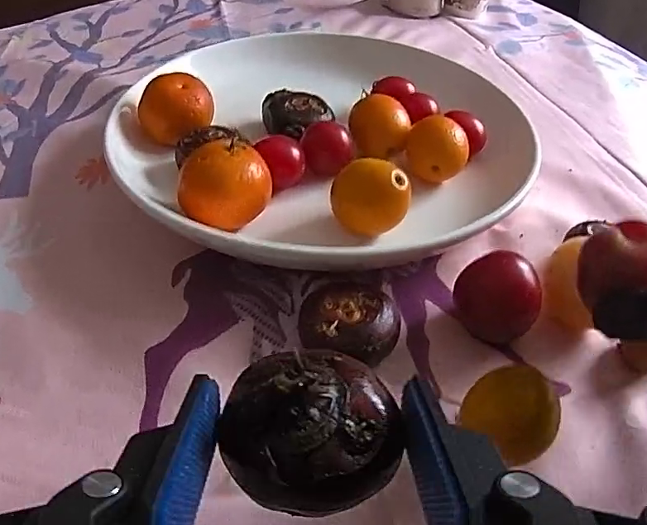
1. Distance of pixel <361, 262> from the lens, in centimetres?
20.4 cm
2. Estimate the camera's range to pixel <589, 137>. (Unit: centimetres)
35.1 cm
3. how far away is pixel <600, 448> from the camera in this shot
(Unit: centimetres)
17.4 cm
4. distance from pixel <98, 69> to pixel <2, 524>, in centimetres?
43.7 cm
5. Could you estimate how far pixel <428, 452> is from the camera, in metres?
0.091 m
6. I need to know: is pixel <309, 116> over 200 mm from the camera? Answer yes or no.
yes
